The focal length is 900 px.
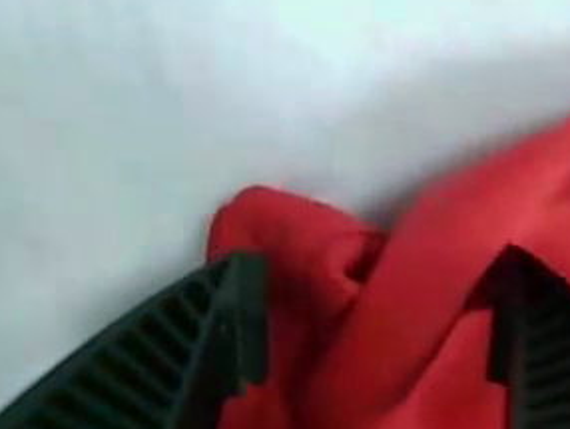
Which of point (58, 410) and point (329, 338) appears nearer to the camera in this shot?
point (58, 410)

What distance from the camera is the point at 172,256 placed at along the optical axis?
0.157 metres

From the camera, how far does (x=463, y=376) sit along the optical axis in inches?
5.85

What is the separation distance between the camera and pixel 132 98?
14.4cm

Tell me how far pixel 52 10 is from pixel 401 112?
0.188 feet

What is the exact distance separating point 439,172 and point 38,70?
67 mm

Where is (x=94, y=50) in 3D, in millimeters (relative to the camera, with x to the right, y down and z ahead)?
(-30, -25, 139)

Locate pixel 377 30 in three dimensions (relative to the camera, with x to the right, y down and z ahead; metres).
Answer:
(0.015, -0.029, 0.141)

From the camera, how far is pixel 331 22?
14.0 centimetres

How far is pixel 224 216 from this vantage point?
0.150 meters

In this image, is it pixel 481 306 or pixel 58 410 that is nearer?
pixel 58 410

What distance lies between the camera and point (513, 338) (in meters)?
0.112

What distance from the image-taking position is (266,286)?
146 millimetres

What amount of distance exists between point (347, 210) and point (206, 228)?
0.080 feet

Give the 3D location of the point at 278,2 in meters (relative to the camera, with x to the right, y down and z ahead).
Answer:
(-0.001, -0.033, 0.138)

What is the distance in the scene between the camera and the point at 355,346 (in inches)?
5.53

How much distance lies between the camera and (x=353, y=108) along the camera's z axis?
0.147 m

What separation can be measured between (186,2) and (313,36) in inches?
0.81

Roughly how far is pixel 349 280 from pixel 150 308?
0.035 m

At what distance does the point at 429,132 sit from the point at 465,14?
0.020 meters
